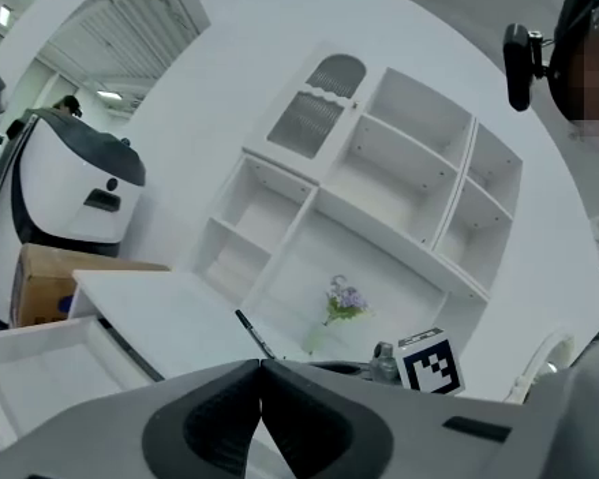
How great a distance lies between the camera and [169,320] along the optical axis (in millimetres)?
380

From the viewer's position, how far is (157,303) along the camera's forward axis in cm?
40.5

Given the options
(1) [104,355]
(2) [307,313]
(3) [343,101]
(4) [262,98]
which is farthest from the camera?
(4) [262,98]

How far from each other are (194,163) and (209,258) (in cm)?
55.5

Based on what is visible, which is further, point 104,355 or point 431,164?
point 431,164

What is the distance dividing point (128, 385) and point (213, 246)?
590mm

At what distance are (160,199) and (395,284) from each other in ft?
4.057

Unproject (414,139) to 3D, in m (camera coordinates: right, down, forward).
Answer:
(0.416, -0.357, 0.689)

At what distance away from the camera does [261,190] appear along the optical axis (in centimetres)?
93.1

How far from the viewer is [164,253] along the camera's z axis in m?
0.911

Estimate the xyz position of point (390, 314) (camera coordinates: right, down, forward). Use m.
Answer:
(0.396, 0.308, 0.829)

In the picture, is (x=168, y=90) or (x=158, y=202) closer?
(x=158, y=202)

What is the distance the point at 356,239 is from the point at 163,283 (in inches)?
29.79

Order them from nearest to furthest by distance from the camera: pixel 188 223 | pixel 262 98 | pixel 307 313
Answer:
pixel 307 313 → pixel 188 223 → pixel 262 98

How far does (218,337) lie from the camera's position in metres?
0.450

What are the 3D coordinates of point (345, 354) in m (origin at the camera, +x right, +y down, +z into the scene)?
(0.212, 0.480, 0.805)

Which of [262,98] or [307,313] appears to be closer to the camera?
[307,313]

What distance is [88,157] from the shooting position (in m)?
0.455

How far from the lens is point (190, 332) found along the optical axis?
390 mm

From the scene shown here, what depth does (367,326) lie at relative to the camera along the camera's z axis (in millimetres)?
824

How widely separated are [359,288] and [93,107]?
22.386 ft

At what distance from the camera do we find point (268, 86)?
1.043 m

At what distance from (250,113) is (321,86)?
0.466 meters
